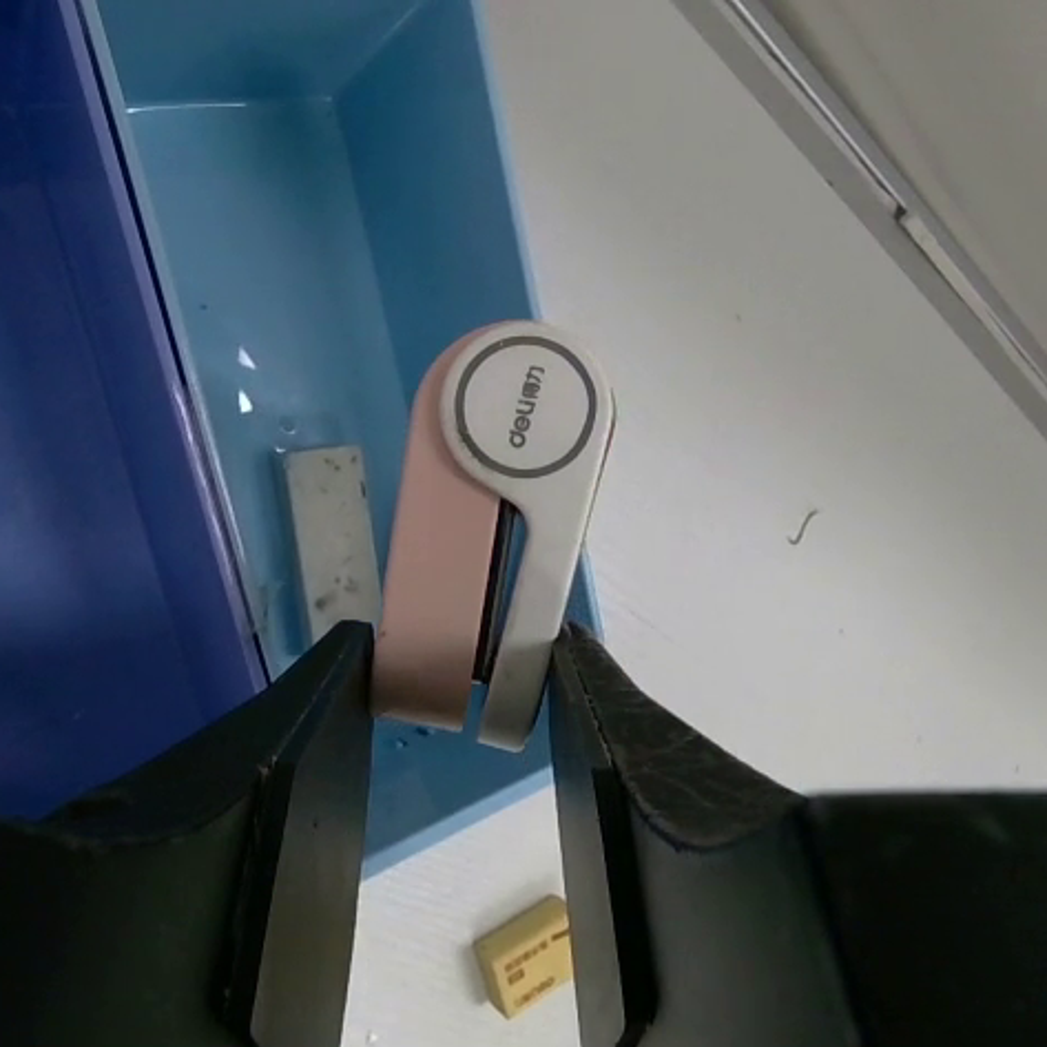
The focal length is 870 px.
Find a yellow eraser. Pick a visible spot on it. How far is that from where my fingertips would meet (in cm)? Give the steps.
Where the fingertips would meet: at (461, 638), depth ≈ 14.9 cm
Yellow eraser: at (525, 957), depth ≈ 26.2 cm
Forward = object depth - fingertip depth = 26.2 - 14.9 = 11.3 cm
Right of the fingertips ≈ 1.5 cm
Down from the fingertips ≈ 11.0 cm
Distance = √(forward² + right² + down²) = √(11.3² + 1.5² + 11.0²) = 15.8 cm
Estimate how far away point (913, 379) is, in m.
0.363
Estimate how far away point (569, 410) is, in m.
0.128
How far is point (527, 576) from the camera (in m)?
0.129
